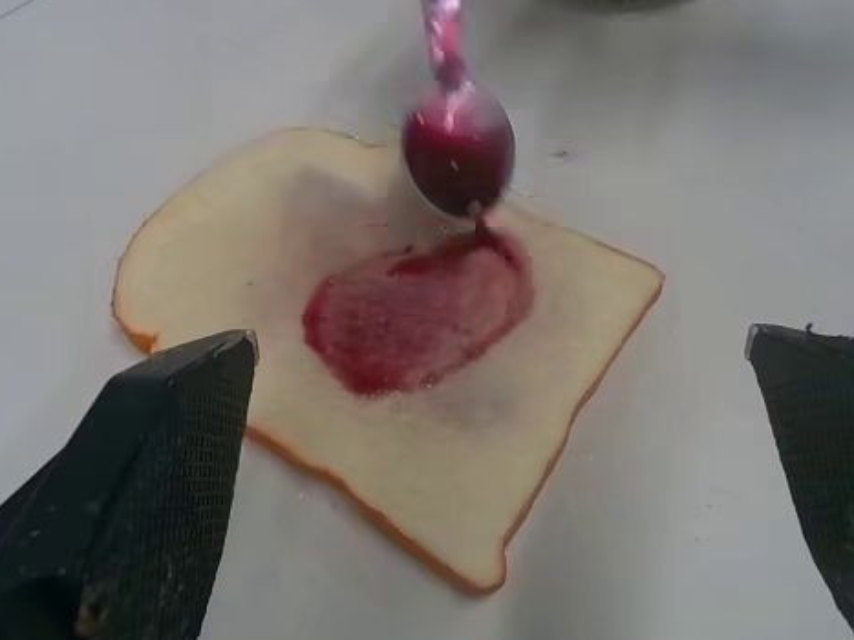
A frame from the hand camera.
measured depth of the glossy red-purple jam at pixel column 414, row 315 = 194 millimetres.
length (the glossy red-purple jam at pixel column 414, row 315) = 64 millimetres.
